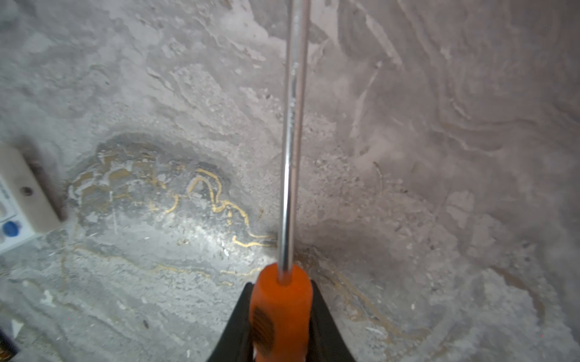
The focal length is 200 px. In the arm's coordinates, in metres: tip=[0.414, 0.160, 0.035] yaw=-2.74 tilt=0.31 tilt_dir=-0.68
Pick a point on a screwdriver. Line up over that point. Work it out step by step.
Screwdriver: at (288, 327)
Where the gripper would land: (274, 293)
Error right in the image ≈ 0.008 m
Error up in the image ≈ 0.009 m, ignoring height (the point only appears below the landing spot because of the viewpoint)
Image right, in the arm's axes = (cos(yaw), sin(yaw)) = (cos(-2.74), sin(-2.74)) = (-0.920, -0.391)
Image up, in the arm's axes = (-sin(yaw), cos(yaw)) = (0.391, -0.920)
Move = error right × image right + error up × image up = 0.008 × (-0.920, -0.391) + 0.009 × (0.391, -0.920) = (-0.004, -0.011) m
New position = tip + move = (0.414, 0.160) + (-0.004, -0.011) = (0.410, 0.149) m
Distance to move = √((-0.004)² + (-0.011)²) = 0.012 m
Lined up before the move (within 0.02 m)? 0.012 < 0.02, so yes
